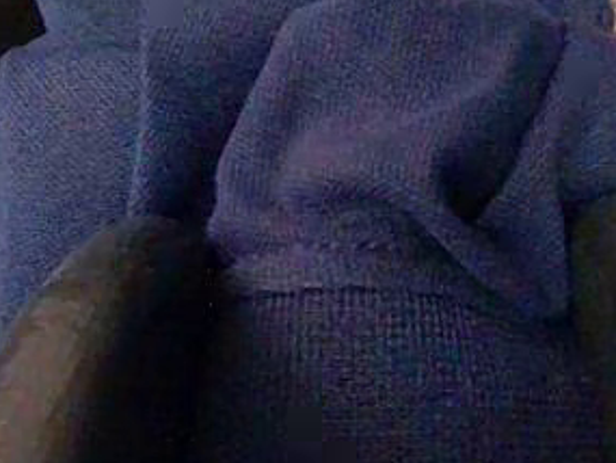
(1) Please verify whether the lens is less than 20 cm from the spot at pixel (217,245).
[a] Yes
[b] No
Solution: [a]
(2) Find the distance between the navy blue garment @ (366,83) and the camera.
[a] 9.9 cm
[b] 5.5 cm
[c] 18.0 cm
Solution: [a]
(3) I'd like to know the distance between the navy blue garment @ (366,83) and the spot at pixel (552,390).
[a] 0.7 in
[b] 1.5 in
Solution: [b]
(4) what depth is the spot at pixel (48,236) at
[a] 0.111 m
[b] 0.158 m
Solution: [a]
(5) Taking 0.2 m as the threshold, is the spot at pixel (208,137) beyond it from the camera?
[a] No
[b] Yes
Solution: [a]
